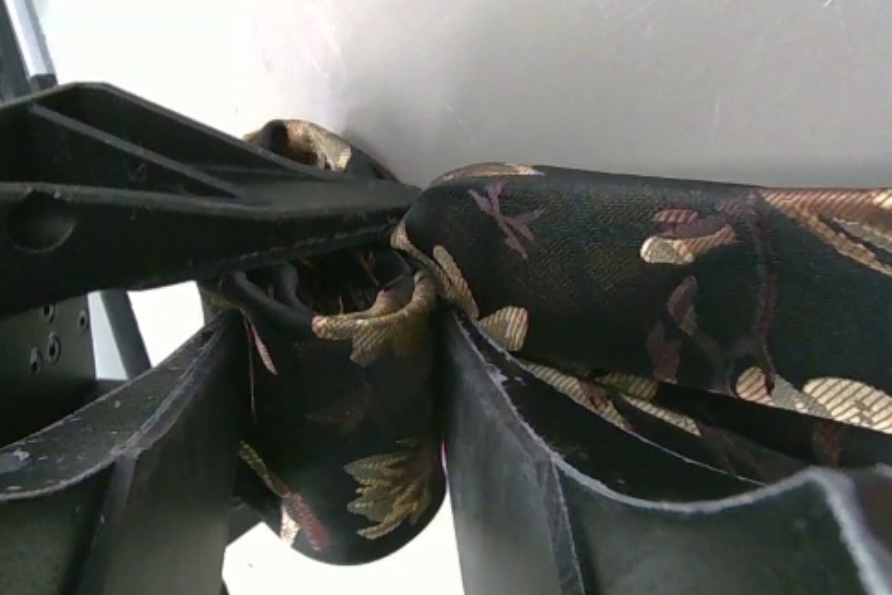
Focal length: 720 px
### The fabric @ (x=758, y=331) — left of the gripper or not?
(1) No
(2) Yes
(1) No

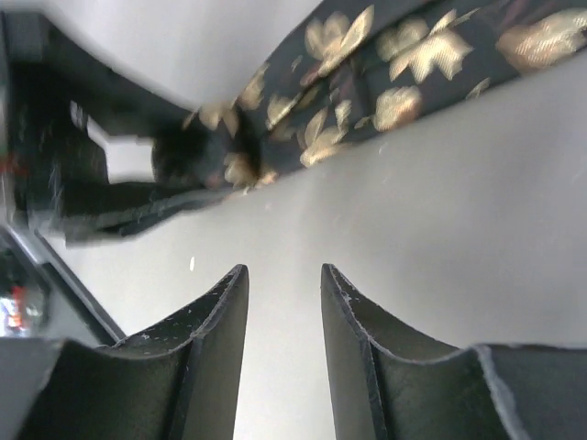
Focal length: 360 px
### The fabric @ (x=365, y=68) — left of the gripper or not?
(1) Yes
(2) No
(2) No

